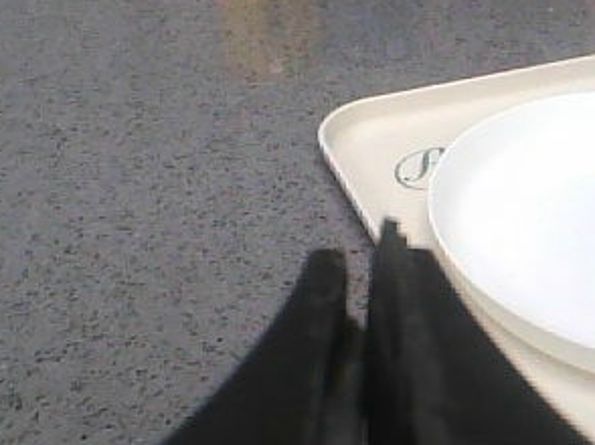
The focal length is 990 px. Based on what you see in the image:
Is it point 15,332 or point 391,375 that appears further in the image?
point 15,332

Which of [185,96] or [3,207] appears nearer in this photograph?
[3,207]

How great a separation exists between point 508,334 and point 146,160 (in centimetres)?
19.9

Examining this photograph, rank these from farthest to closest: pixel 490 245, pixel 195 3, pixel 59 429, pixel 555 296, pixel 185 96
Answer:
pixel 195 3 > pixel 185 96 > pixel 490 245 > pixel 555 296 > pixel 59 429

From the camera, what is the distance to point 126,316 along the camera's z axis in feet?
1.247

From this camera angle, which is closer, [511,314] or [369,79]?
[511,314]

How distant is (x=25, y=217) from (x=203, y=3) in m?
0.250

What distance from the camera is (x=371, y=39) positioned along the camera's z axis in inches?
22.75

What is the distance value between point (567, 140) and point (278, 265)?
0.150 meters

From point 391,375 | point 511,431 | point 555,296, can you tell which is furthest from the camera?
point 555,296

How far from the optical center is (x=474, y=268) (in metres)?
0.378

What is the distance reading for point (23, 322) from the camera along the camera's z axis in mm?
382

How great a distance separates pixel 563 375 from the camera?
1.104ft

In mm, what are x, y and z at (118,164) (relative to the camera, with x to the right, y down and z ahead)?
(-83, -27, 472)

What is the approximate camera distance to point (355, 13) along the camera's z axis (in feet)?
2.004

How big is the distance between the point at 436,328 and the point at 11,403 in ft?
0.900

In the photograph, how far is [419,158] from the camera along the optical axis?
1.498ft

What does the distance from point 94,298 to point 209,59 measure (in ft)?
0.703

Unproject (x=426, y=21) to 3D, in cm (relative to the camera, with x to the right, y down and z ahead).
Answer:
(7.9, -12.3, 59.6)

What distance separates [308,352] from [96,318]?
0.294m

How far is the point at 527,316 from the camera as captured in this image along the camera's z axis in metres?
0.341

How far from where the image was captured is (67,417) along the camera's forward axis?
0.341 metres

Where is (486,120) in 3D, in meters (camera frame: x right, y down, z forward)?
(0.085, -0.045, 0.438)
